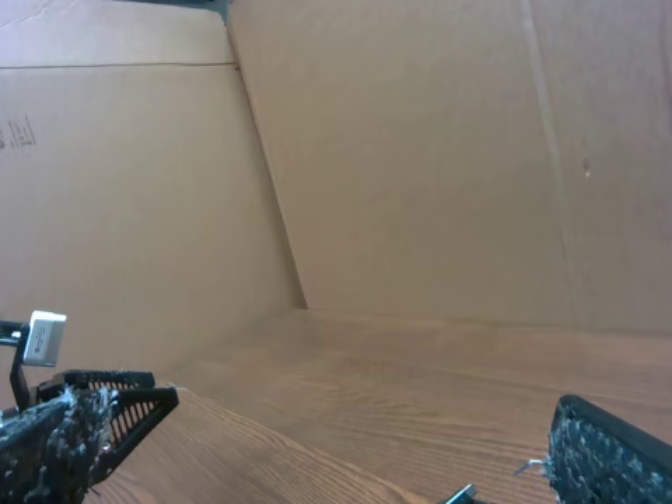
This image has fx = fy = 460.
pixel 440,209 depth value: 77.8 centimeters.
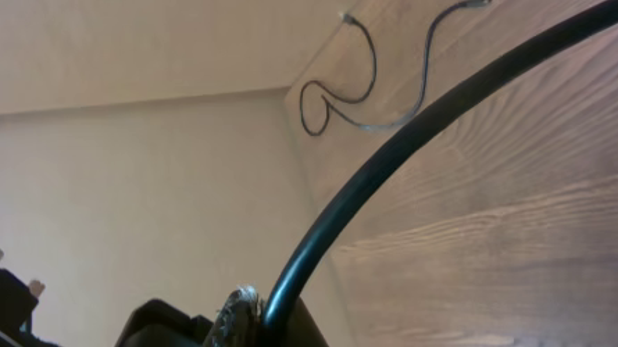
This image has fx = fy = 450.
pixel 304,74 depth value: 96.2 centimeters.
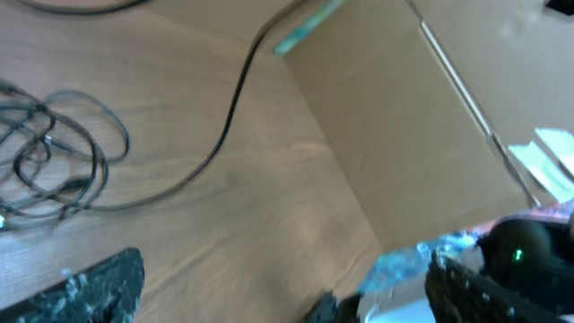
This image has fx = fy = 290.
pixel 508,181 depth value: 77.8 centimeters.
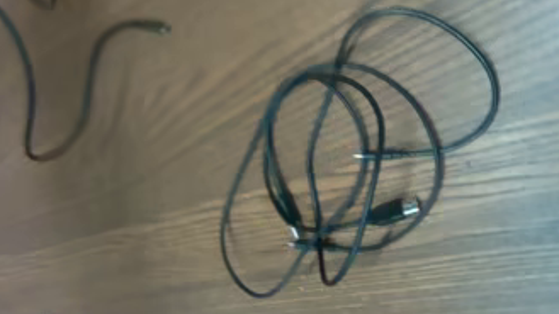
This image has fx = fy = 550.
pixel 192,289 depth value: 56.6 centimeters.
